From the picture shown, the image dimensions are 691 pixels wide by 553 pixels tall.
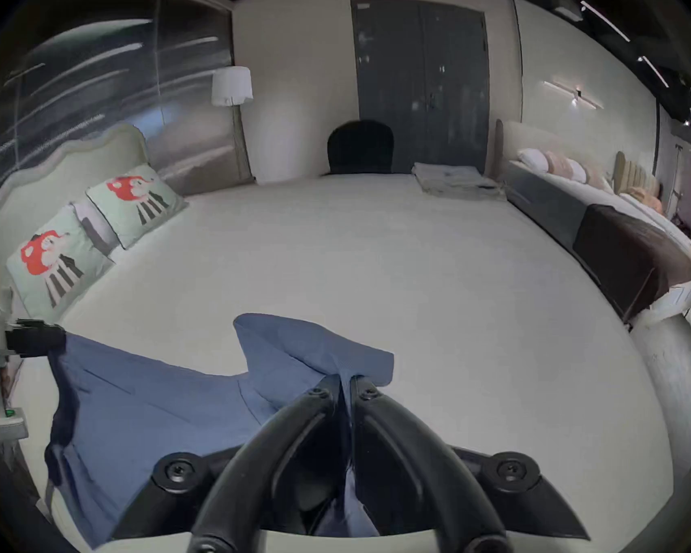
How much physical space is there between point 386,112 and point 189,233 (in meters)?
2.264

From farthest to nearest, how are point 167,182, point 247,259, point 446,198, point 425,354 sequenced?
point 167,182
point 446,198
point 247,259
point 425,354

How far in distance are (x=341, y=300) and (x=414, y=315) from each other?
107 millimetres

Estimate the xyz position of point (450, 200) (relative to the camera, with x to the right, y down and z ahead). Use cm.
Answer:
(33.5, -24.6, 66.3)

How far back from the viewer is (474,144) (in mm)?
2039

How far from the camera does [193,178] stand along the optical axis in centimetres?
160.7

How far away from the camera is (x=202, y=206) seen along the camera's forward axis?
0.899 m

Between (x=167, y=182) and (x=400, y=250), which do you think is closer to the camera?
(x=400, y=250)

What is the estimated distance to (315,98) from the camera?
6.345 feet

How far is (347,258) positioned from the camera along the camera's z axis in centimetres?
42.5

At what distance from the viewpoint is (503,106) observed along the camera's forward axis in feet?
5.462

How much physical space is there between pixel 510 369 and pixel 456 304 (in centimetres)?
12.3

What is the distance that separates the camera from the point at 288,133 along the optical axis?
84.57 inches

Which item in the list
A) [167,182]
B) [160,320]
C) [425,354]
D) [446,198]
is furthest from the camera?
[167,182]

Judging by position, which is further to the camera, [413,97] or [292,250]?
[413,97]

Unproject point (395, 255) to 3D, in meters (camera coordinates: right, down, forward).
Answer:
(0.093, -0.040, 0.420)

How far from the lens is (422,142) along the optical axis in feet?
7.004

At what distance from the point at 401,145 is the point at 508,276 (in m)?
2.343

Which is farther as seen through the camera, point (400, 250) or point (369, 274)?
point (400, 250)

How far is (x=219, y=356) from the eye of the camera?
0.861ft

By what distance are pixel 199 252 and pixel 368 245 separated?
425 mm

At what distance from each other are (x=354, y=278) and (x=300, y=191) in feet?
2.006

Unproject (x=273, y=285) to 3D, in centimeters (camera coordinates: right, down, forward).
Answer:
(-12.1, 1.5, 37.5)
